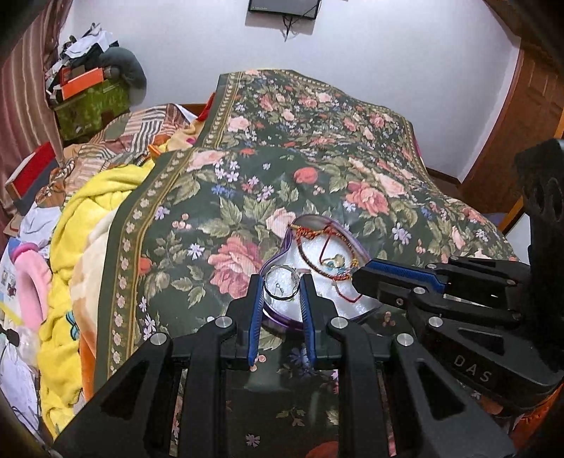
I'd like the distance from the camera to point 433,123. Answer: 53.6 inches
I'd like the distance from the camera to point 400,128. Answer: 26.7 inches
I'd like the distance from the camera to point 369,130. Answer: 24.0 inches
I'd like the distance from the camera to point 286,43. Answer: 38.9 inches
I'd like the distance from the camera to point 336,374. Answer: 5.1 inches
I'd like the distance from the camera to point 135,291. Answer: 6.0 inches
